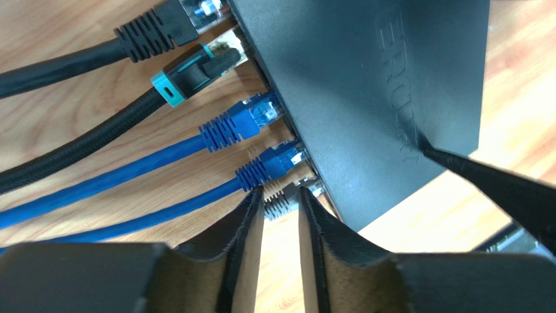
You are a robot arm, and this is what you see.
Which is the far one, point (202, 124) or the grey plug located at (282, 203)?
Answer:
The grey plug located at (282, 203)
Which is the far one, point (390, 84) or point (376, 242)?
Answer:
Point (376, 242)
Which is the far one, point (343, 120) or point (503, 59)?
Answer:
Point (503, 59)
Could you estimate how far point (423, 85) is from the camera?
Answer:
0.130 meters
Quick one: depth of point (247, 161)?
Answer:
0.146 meters
